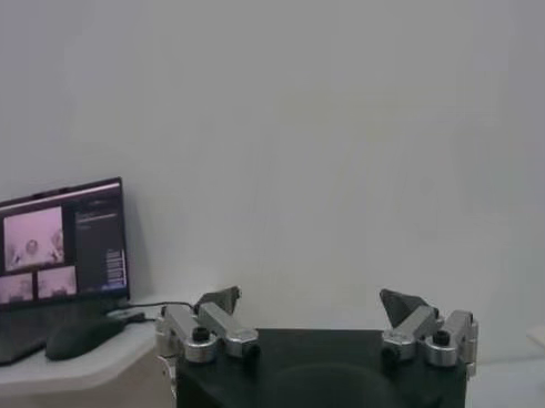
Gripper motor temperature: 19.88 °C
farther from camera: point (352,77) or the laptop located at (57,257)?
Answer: laptop located at (57,257)
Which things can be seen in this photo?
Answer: Laptop, mouse, cable, table, gripper, wall
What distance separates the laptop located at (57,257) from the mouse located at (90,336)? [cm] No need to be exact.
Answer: 38
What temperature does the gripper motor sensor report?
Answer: 19.88 °C
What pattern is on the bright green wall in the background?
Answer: The wall is plain and whitish-grey, not green.
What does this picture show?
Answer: A black and silver two-fingered gripper faces a plain pale wall, with an open laptop and a dark mouse on a white surface at the left.
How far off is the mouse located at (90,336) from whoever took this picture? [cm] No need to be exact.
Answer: 50
